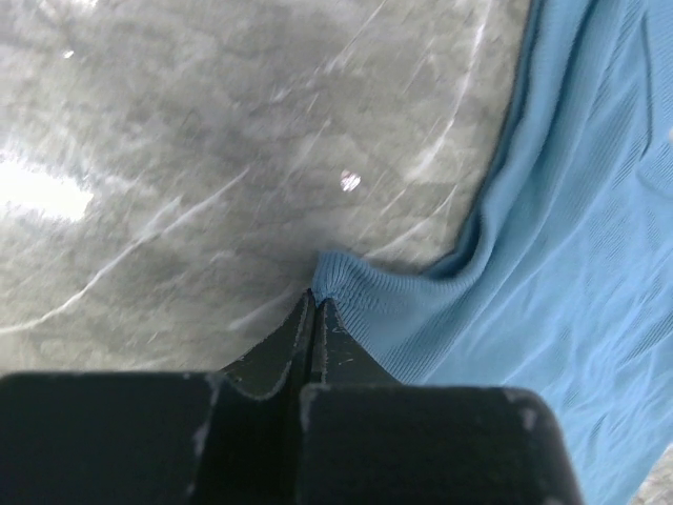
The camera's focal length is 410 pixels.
**Work out how much farther the surface at column 190, row 274 lies from the camera than the surface at column 97, row 114 does. Tell me briefly.**
By about 2.7 centimetres.

